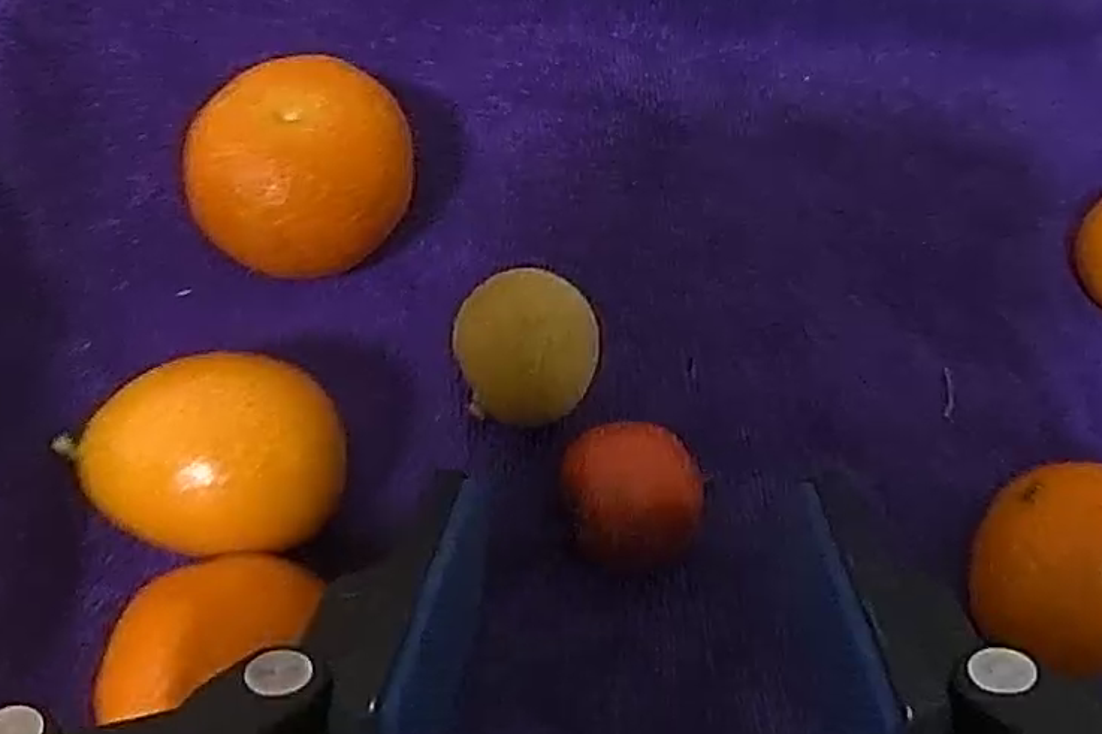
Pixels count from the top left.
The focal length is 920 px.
The physical width of the small reddish fruit comes out to 22 millimeters.
Ranking the purple towel and the large orange by depth, the farther comes out as the purple towel.
The depth of the small reddish fruit is 140 millimeters.
